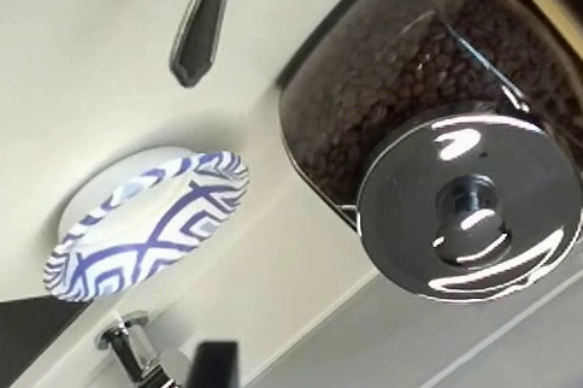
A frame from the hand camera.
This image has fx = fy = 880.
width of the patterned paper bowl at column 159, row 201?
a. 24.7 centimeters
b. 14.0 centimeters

b.

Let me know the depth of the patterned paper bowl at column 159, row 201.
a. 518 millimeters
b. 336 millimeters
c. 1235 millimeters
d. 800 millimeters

a.

